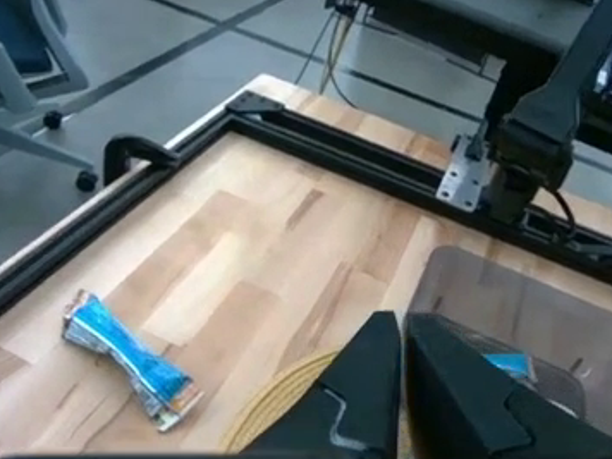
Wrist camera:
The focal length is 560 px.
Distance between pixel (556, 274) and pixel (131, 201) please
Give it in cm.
48.3 cm.
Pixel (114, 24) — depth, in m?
2.833 m.
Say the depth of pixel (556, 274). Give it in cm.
63.4 cm.
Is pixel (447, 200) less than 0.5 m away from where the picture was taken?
No.
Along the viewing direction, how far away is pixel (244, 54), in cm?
286.3 cm.
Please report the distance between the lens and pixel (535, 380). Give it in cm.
49.5 cm.
